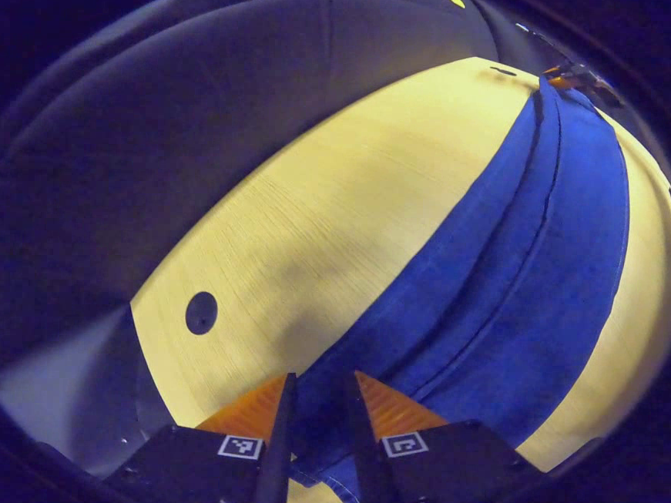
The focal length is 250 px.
Operator: Estimate how far the point at x=363, y=402 lies from the point at x=245, y=420 in the physical scene. (Unit: m) No need to be exact.
Robot: ~0.06 metres
Operator: Tell me the distance from the camera to the point at x=363, y=402. (Unit: m) No need to be exact.
Robot: ~0.10 metres
Operator: Find the distance between the point at x=366, y=425 and the camera. (Unit: m) No need to be exact.
Robot: ~0.08 metres
Operator: Find the depth of the point at x=245, y=420. (Unit: m) No need to be exact.
Robot: ~0.08 metres
Operator: Please report the distance between the lens and the point at x=284, y=407. (Unit: m) No need to be exact.
Robot: ~0.09 metres
Operator: distance camera the point at x=233, y=420
(Unit: m) No need to be exact.
Robot: ~0.08 metres
Operator: Tell me how far into the scene the point at x=392, y=430 sits, measured from the camera. (Unit: m) No need to be exact.
Robot: ~0.07 metres
